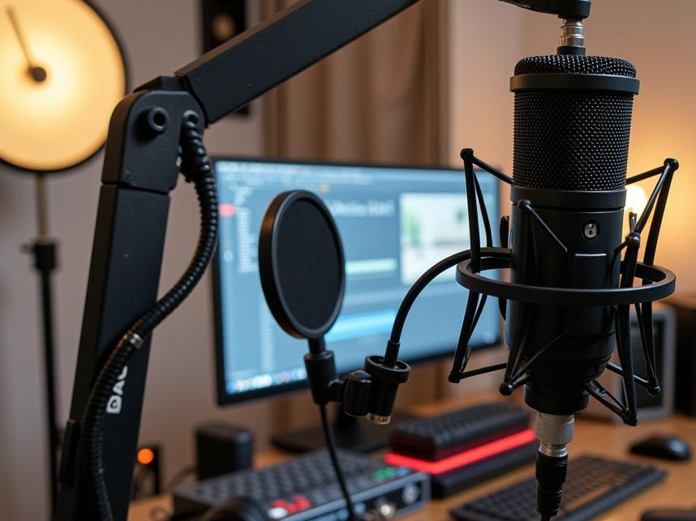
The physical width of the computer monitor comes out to 0.52 m.
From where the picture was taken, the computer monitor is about 2.41 m away.
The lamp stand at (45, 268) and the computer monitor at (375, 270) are 0.69 m apart.
